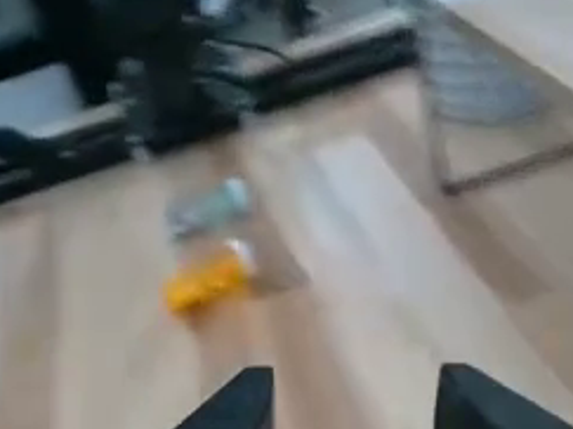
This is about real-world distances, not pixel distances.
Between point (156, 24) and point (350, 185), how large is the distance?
0.758 ft

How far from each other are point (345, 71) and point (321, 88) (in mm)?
28

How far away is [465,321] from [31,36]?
2.747 feet

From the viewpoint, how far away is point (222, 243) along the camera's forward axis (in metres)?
0.576

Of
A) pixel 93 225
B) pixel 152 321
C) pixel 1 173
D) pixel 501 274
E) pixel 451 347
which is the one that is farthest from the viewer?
pixel 1 173

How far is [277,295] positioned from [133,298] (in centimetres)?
11.3

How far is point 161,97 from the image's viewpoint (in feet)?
2.352

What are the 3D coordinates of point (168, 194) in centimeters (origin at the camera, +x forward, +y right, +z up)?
(67.1, -10.3, 1.7)

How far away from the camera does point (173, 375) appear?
0.459 m

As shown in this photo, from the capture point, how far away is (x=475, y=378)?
0.098 meters

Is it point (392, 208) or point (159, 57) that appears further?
point (159, 57)

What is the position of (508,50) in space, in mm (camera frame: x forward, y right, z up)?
(365, 105, 77)

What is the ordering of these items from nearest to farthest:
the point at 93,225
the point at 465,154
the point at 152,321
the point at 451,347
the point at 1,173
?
1. the point at 451,347
2. the point at 152,321
3. the point at 465,154
4. the point at 93,225
5. the point at 1,173

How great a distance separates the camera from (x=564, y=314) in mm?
412

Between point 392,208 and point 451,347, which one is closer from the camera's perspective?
point 451,347

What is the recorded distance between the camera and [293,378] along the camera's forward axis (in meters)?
0.425

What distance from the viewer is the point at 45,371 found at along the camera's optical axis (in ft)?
1.637

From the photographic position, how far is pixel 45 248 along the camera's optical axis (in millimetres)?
648

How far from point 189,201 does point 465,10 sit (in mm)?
307

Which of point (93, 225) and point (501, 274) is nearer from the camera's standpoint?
point (501, 274)

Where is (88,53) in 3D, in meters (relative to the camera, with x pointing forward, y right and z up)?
(1.097, -0.281, 0.227)

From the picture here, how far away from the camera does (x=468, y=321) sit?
428 mm

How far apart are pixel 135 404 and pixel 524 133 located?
0.361 meters
